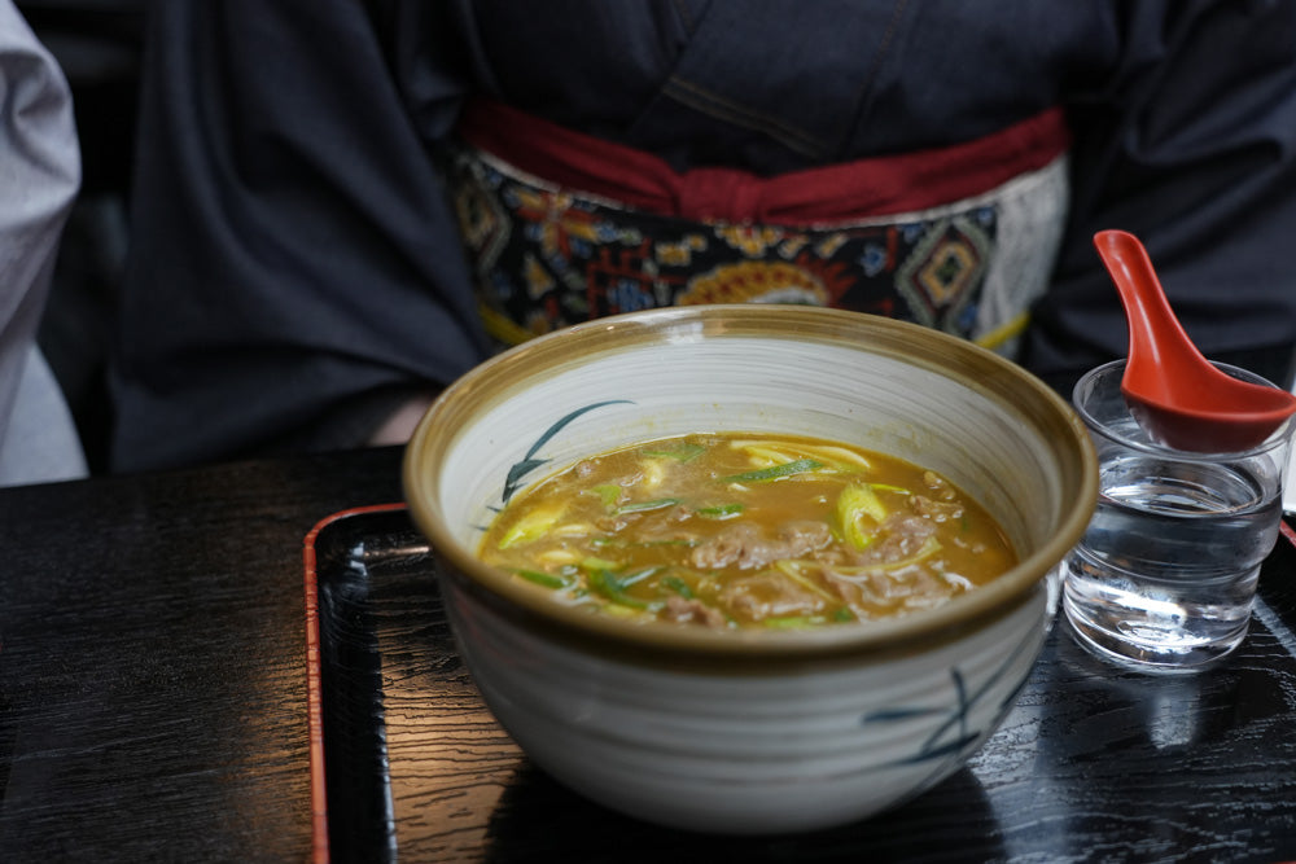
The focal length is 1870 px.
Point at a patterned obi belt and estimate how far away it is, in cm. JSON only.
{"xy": [756, 231], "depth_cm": 90.1}
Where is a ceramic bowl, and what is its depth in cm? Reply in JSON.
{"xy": [751, 684], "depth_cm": 44.7}
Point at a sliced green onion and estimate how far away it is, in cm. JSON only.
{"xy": [775, 472], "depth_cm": 60.1}
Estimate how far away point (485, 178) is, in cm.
94.9
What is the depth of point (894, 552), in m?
0.549
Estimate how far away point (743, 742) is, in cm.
45.7
